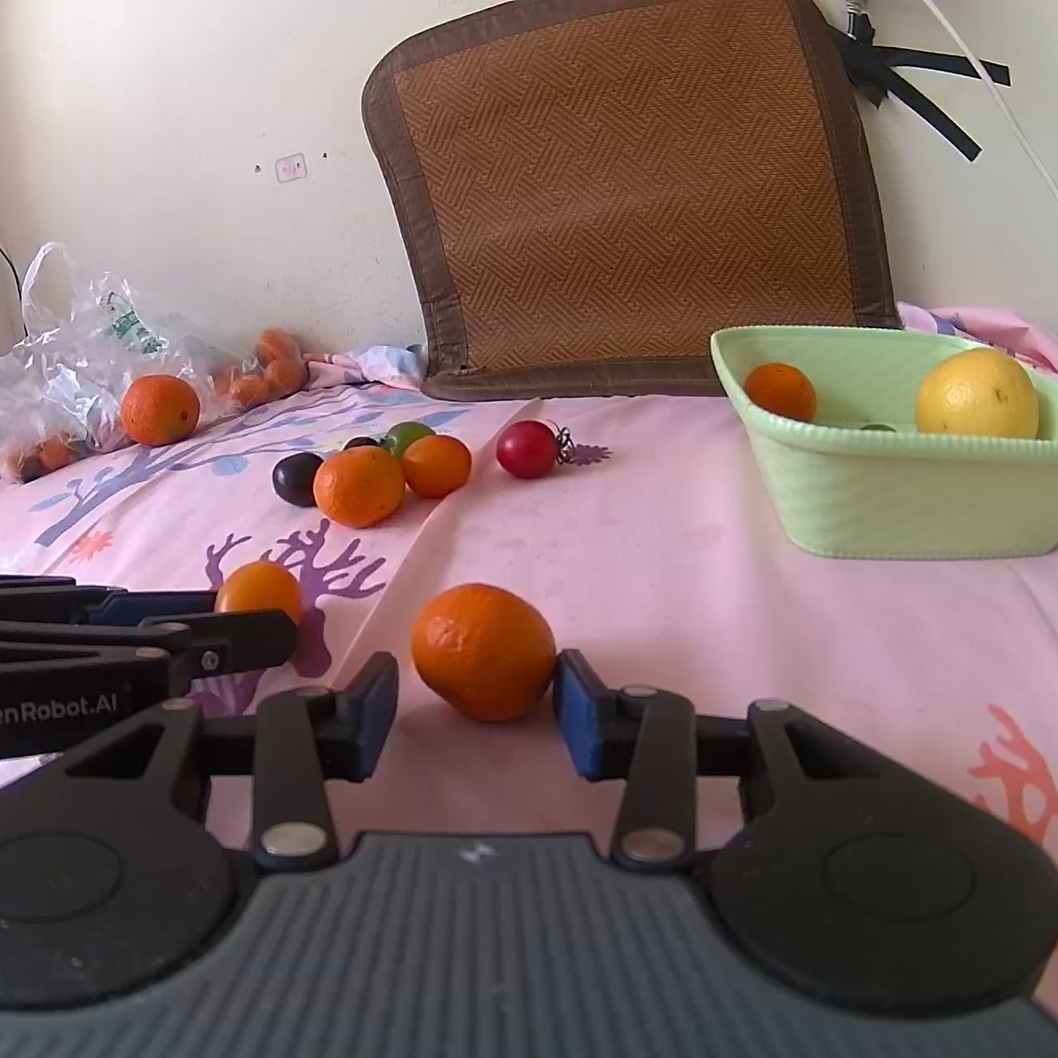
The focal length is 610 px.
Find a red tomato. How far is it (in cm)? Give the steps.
Position in the image: (529, 446)
Opposite edges: (496, 450), (560, 450)
Apparent size = 560 − 496 = 64 px
Real size ≈ 2.9 cm
Depth = focal length × real size ÷ apparent size = 610 × 2.9 ÷ 64 = 27.6 cm
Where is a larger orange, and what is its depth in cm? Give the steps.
Position in the image: (479, 644)
Opposite edges: (427, 604), (542, 696)
Apparent size = √((542 − 427)² + (696 − 604)²) = 147 px
Real size ≈ 3.4 cm
Depth = focal length × real size ÷ apparent size = 610 × 3.4 ÷ 147 = 14.1 cm
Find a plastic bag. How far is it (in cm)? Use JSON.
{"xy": [41, 405], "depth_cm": 47.6}
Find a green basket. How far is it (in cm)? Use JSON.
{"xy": [850, 490], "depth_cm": 16.6}
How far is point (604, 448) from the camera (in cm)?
30.2
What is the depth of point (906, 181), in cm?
32.2
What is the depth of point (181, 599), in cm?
19.2
